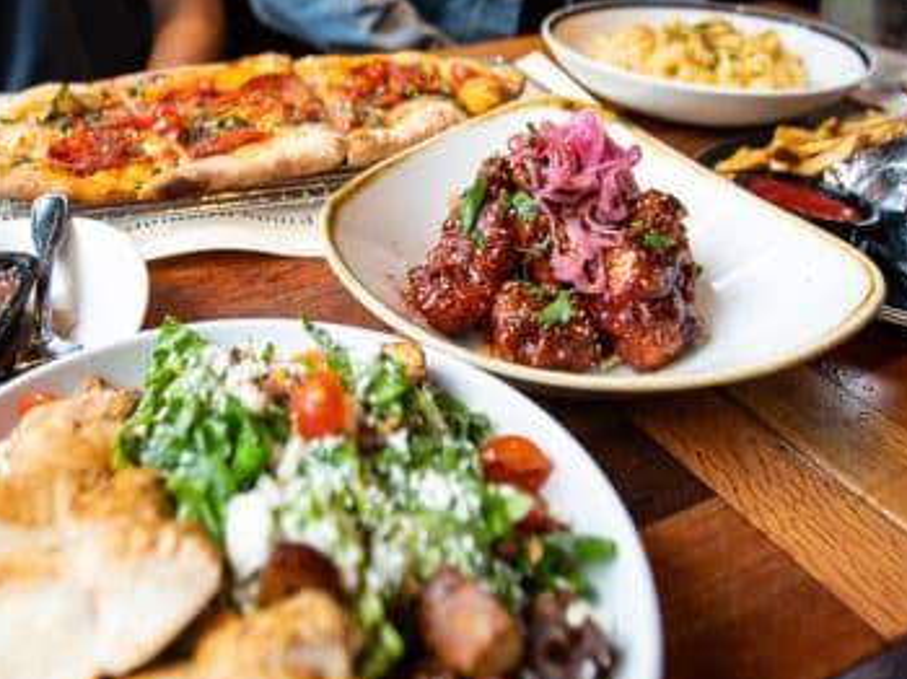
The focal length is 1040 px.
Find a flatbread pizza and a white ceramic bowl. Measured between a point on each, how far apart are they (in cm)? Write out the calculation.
Flatbread pizza: pixel (221, 125), depth ≈ 62.2 cm
White ceramic bowl: pixel (700, 99), depth ≈ 58.4 cm
Gap across the image ≈ 27.6 cm
Depth gap = 62.2 - 58.4 = 3.8 cm
Total distance = √(gap across the image² + depth gap²) = √(27.6² + 3.8²) = 27.9 cm
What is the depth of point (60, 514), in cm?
27.6
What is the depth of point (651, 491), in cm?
35.6
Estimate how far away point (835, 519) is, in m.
0.345
